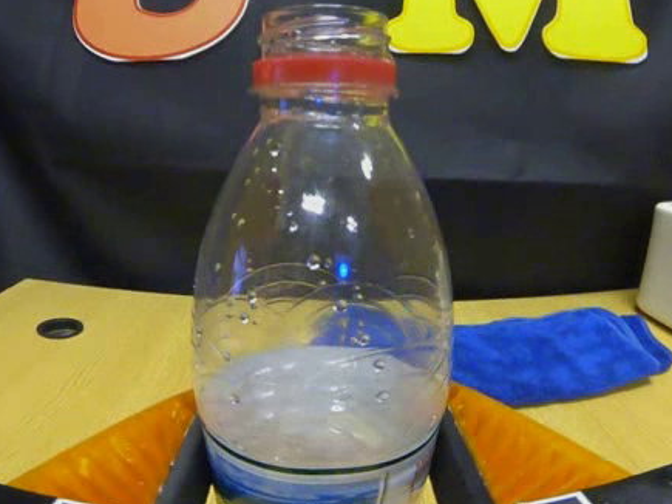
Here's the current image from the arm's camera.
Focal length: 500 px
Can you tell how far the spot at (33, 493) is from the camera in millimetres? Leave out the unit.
72

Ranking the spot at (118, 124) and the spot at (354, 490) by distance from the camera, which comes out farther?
spot at (118, 124)

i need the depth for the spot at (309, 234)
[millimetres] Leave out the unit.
91

